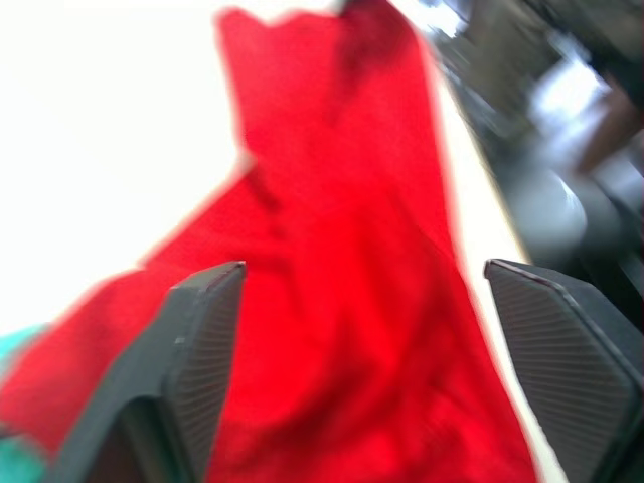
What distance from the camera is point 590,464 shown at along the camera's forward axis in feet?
0.211

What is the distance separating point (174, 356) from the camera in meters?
0.062

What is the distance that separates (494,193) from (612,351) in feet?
0.720

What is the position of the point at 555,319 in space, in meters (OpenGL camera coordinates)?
(0.044, -0.015, -0.074)

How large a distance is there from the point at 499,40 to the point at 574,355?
1134 mm

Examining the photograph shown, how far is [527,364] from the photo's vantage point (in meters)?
0.083

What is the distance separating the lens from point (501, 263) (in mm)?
97

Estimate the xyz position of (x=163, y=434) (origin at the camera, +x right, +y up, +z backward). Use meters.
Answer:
(-0.024, -0.029, -0.059)

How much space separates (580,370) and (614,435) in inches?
0.40

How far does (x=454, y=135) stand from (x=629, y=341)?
257 millimetres

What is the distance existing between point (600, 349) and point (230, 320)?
6.9 cm

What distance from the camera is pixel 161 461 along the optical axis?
6.0 cm

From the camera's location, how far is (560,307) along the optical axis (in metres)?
0.072

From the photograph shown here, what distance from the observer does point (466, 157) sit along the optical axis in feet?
0.927

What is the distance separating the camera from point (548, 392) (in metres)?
0.075

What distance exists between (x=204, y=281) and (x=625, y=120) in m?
1.218

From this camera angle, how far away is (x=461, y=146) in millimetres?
290

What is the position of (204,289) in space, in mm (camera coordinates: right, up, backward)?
(-23, -9, -78)
